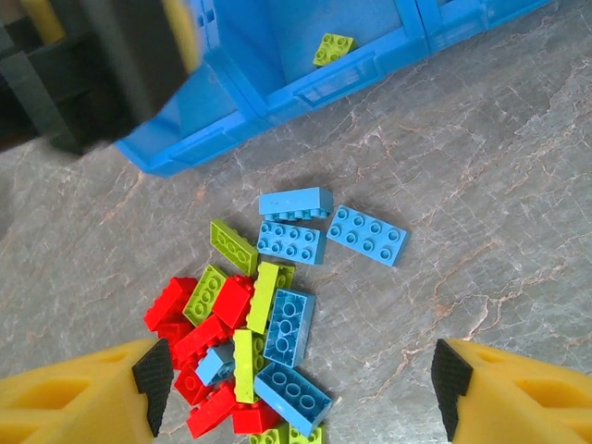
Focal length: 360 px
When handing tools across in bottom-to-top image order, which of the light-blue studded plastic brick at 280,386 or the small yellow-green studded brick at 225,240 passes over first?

the light-blue studded plastic brick

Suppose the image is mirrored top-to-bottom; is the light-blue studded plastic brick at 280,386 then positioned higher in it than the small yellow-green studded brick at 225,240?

yes

